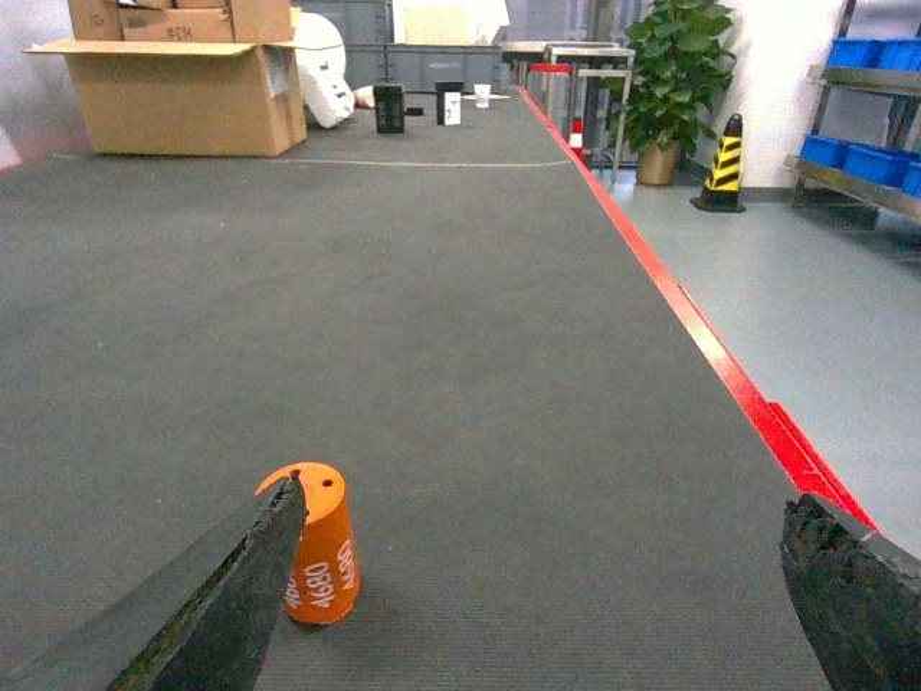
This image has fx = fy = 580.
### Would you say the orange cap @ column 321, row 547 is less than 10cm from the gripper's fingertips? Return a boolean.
False

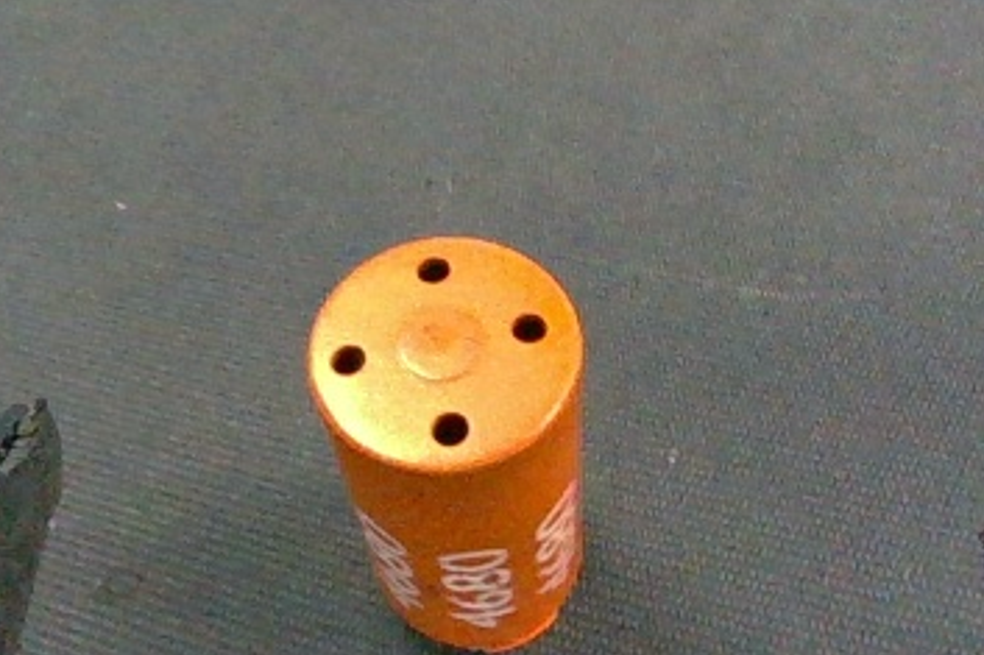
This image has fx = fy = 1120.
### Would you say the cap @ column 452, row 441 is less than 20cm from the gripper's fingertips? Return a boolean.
True

